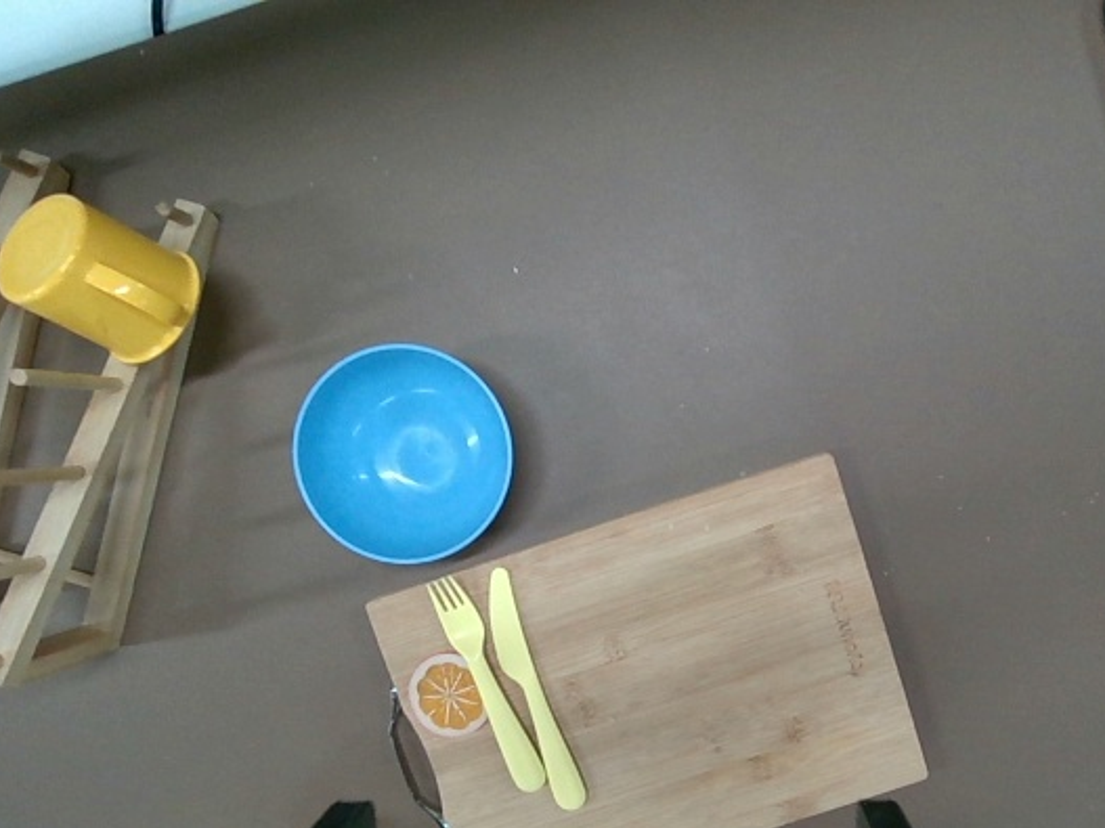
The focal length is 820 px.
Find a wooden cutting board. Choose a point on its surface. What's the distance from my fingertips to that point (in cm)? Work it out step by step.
Where the fingertips would meet: pixel (618, 819), depth ≈ 16.4 cm
Wooden cutting board: pixel (684, 671), depth ≈ 54.8 cm
Ahead = object depth - fingertip depth = 54.8 - 16.4 = 38.4 cm
Right of the fingertips ≈ 2.1 cm
Down from the fingertips ≈ 4.5 cm
Distance = √(ahead² + right² + down²) = √(38.4² + 2.1² + 4.5²) = 38.7 cm
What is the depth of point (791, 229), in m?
0.538
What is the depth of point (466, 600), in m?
0.540
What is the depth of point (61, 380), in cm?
44.4
